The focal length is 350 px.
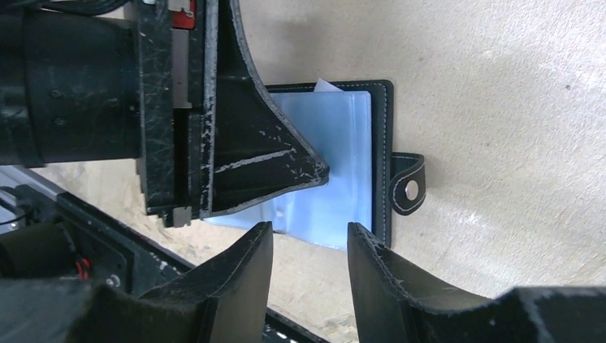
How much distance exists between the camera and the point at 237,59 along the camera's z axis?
0.14 meters

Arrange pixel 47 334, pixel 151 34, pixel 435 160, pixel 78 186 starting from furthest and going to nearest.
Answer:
pixel 78 186
pixel 435 160
pixel 151 34
pixel 47 334

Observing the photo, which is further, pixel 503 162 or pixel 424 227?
pixel 424 227

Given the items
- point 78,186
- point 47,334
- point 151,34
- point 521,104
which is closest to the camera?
point 47,334

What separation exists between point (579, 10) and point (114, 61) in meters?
0.19

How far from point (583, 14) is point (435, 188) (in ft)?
0.34

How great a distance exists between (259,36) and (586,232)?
21.3 cm

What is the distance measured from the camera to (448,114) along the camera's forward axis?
0.605ft

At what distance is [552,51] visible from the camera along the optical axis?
0.515 feet

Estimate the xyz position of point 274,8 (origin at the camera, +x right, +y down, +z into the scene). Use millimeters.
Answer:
(-17, -102, 220)

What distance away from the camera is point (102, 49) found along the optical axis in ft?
0.40

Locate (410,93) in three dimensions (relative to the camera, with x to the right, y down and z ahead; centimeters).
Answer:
(5.9, -4.3, 19.2)

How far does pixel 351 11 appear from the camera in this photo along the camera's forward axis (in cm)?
19.8

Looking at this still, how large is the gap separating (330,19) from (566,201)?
0.518ft

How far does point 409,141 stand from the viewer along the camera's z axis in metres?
0.20

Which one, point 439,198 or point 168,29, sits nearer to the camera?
point 168,29

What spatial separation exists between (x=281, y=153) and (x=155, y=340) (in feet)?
0.47

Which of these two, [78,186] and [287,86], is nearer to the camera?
[287,86]

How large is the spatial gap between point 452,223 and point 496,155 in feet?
0.14

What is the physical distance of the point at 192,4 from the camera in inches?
4.76

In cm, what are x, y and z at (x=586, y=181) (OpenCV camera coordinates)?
(13.4, 0.5, 16.1)

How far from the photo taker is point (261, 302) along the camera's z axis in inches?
4.40

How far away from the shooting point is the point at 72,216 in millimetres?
379
